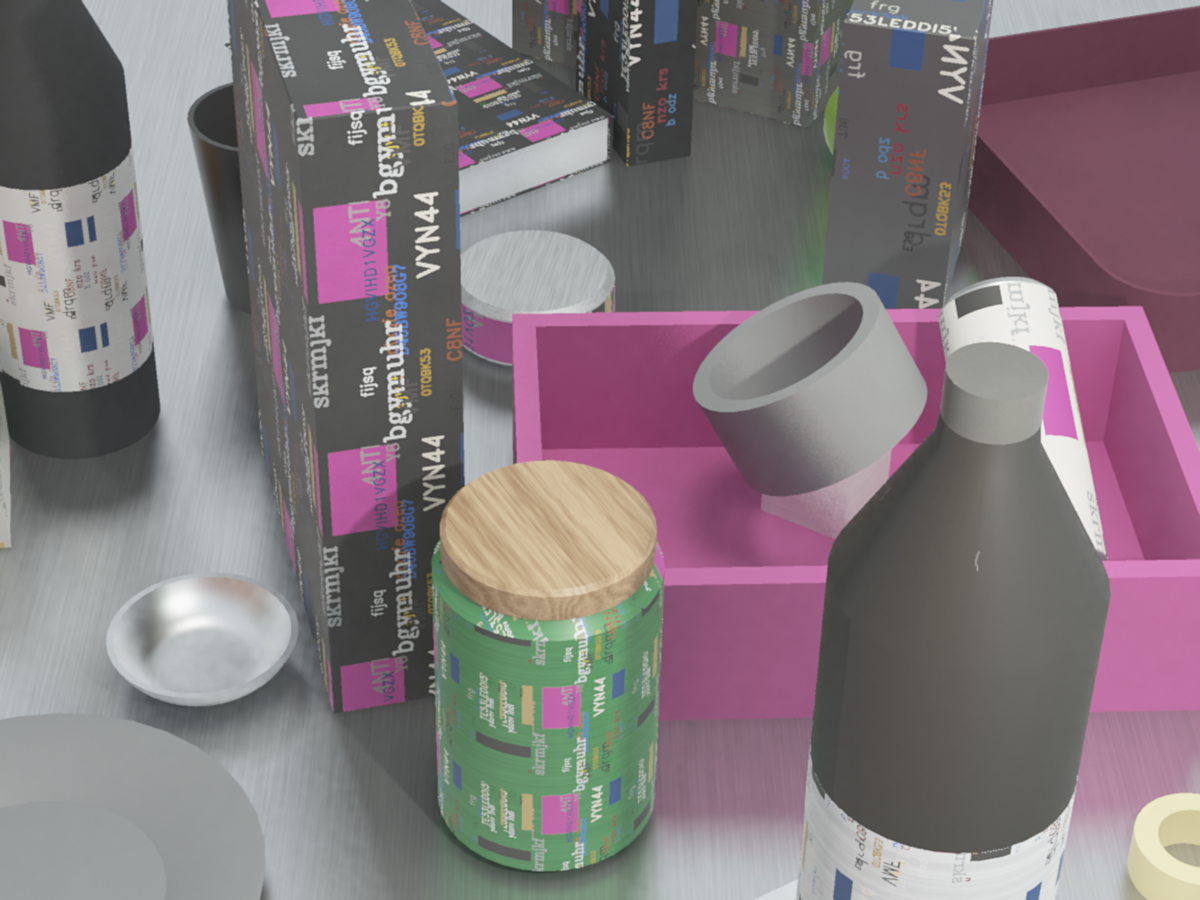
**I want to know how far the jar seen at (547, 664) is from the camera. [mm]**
Around 918 mm.

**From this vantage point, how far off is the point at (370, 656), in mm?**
The depth is 1047 mm.

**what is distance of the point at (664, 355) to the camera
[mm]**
It's about 1179 mm away.

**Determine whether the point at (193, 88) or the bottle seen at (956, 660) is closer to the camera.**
The bottle seen at (956, 660) is in front.

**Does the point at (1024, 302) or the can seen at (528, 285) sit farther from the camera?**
The can seen at (528, 285) is farther.

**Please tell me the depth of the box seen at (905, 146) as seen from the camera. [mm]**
That's 1257 mm.

